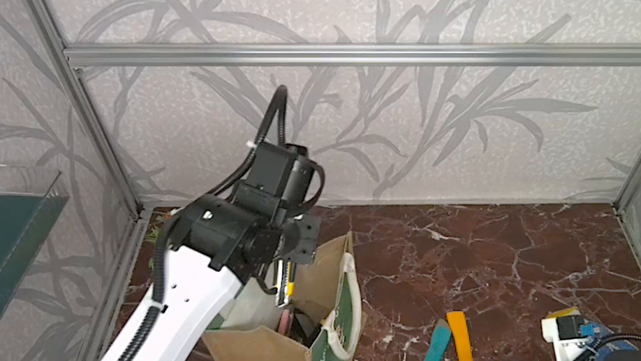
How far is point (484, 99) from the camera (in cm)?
106.9
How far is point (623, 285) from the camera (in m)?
1.09
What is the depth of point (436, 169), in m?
1.21
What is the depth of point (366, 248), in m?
1.17
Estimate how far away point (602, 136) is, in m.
1.14
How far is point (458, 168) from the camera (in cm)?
121.2
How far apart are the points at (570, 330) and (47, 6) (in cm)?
98.7
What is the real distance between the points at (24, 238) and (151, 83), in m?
0.47
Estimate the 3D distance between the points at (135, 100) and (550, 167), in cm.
93.0
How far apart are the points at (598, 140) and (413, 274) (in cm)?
51.5
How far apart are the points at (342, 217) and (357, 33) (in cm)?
41.8
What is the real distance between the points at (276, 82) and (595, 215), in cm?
79.0
